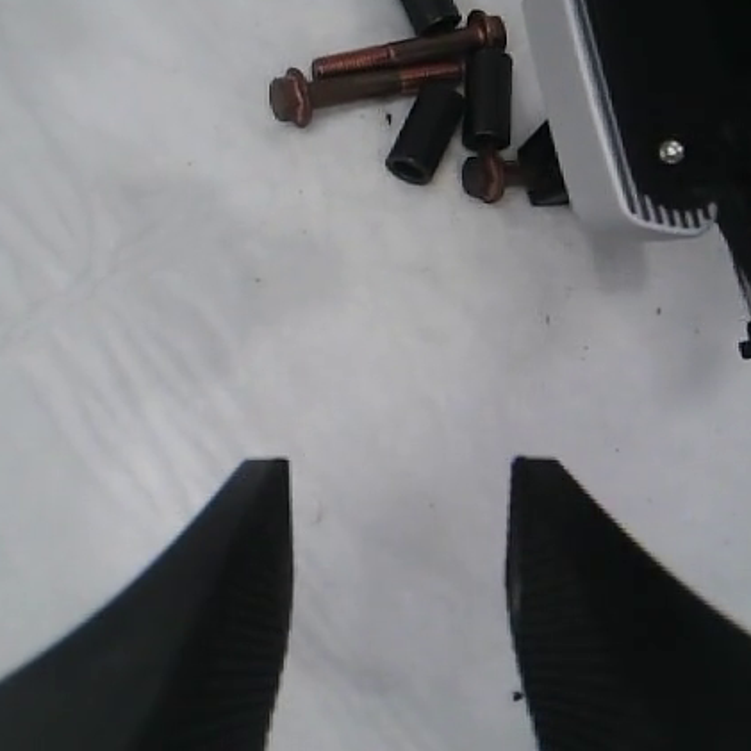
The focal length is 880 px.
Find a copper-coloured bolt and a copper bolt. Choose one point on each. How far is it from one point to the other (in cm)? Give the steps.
Copper-coloured bolt: pixel (487, 175), depth ~ 31.5 cm
Copper bolt: pixel (484, 29), depth ~ 32.6 cm
Offset in the image plane ~ 5.5 cm
Depth offset = 32.6 - 31.5 = 1.1 cm
Straight-line distance = sqrt(offset in the image plane**2 + depth offset**2) = sqrt(5.5**2 + 1.1**2) = 5.6 cm
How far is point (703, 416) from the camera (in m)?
0.334
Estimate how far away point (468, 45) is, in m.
0.326
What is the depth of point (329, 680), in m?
0.273
